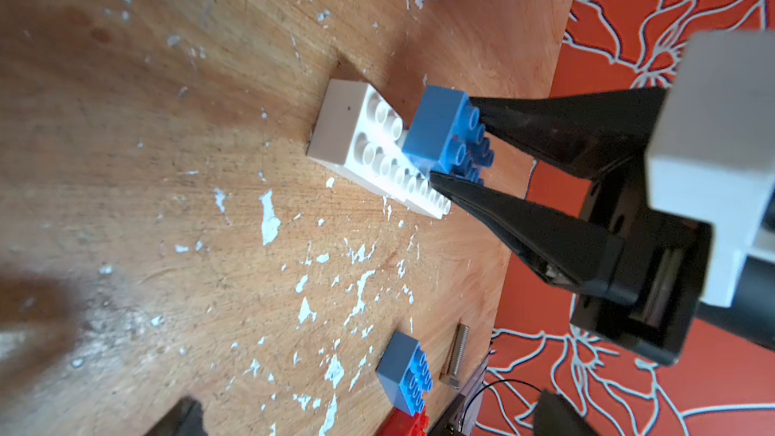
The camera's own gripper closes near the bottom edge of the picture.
To line the gripper up with the blue brick at pixel (442, 129), it should move 3.9 cm to the right and 3.6 cm up.
